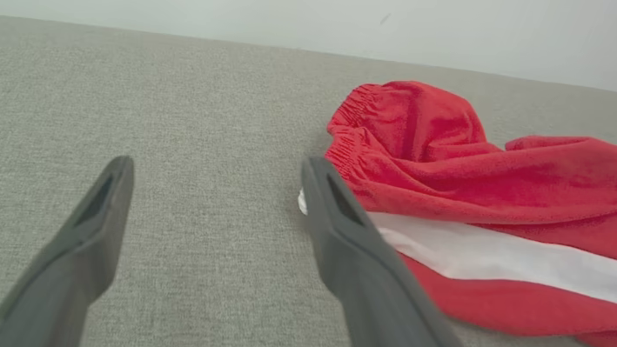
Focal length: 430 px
shorts position in the image = <527, 208>
